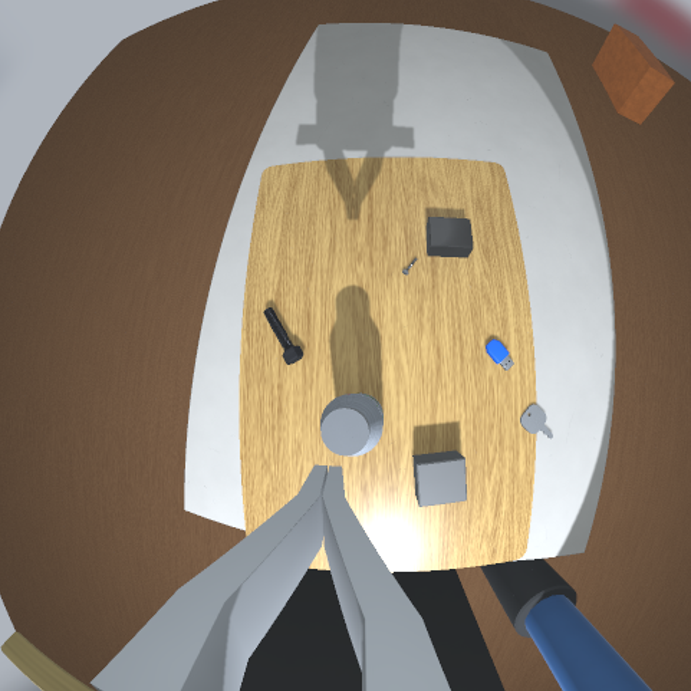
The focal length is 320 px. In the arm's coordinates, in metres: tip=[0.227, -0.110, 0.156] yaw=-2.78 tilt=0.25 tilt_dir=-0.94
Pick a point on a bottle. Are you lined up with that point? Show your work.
Bottle: at (352, 424)
Spot straight below the gripper: (354, 444)
Error right in the image ~ -0.002 m
Error up in the image ~ 0.012 m
Image right, in the arm's axes = (cos(yaw), sin(yaw)) = (cos(-2.78), sin(-2.78)) = (-0.935, -0.354)
Image up, in the arm's axes = (-sin(yaw), cos(yaw)) = (0.354, -0.935)
Move = error right * image right + error up * image up = -0.002 * (-0.935, -0.354) + 0.012 * (0.354, -0.935) = (0.006, -0.011) m
New position = tip + move = (0.227, -0.110) + (0.006, -0.011) = (0.233, -0.121) m
Length of the move = sqrt(0.006**2 + (-0.011)**2) = 0.013 m
Lined up (within 0.02 m)? 0.013 < 0.02, so yes
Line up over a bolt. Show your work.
Bolt: at (283, 338)
Spot straight below the gripper: (354, 444)
Error right in the image ~ -0.086 m
Error up in the image ~ 0.083 m
Image right, in the arm's axes = (cos(yaw), sin(yaw)) = (cos(-2.78), sin(-2.78)) = (-0.935, -0.354)
Image up, in the arm's axes = (-sin(yaw), cos(yaw)) = (0.354, -0.935)
Move = error right * image right + error up * image up = -0.086 * (-0.935, -0.354) + 0.083 * (0.354, -0.935) = (0.110, -0.047) m
New position = tip + move = (0.227, -0.110) + (0.110, -0.047) = (0.337, -0.157) m
Length of the move = sqrt(0.110**2 + (-0.047)**2) = 0.120 m
Already lined up (within 0.02 m)? 0.120 >= 0.02, so no
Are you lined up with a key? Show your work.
Key: at (535, 421)
Spot straight below the gripper: (354, 444)
Error right in the image ~ 0.182 m
Error up in the image ~ 0.001 m
Image right, in the arm's axes = (cos(yaw), sin(yaw)) = (cos(-2.78), sin(-2.78)) = (-0.935, -0.354)
Image up, in the arm's axes = (-sin(yaw), cos(yaw)) = (0.354, -0.935)
Move = error right * image right + error up * image up = 0.182 * (-0.935, -0.354) + 0.001 * (0.354, -0.935) = (-0.170, -0.065) m
New position = tip + move = (0.227, -0.110) + (-0.170, -0.065) = (0.057, -0.175) m
Length of the move = sqrt((-0.170)**2 + (-0.065)**2) = 0.182 m
Lined up (within 0.02 m)? 0.182 >= 0.02, so no
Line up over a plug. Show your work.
Plug: at (499, 354)
Spot straight below the gripper: (354, 444)
Error right in the image ~ 0.136 m
Error up in the image ~ 0.072 m
Image right, in the arm's axes = (cos(yaw), sin(yaw)) = (cos(-2.78), sin(-2.78)) = (-0.935, -0.354)
Image up, in the arm's axes = (-sin(yaw), cos(yaw)) = (0.354, -0.935)
Move = error right * image right + error up * image up = 0.136 * (-0.935, -0.354) + 0.072 * (0.354, -0.935) = (-0.102, -0.115) m
New position = tip + move = (0.227, -0.110) + (-0.102, -0.115) = (0.125, -0.225) m
Length of the move = sqrt((-0.102)**2 + (-0.115)**2) = 0.154 m
Already lined up (within 0.02 m)? 0.154 >= 0.02, so no
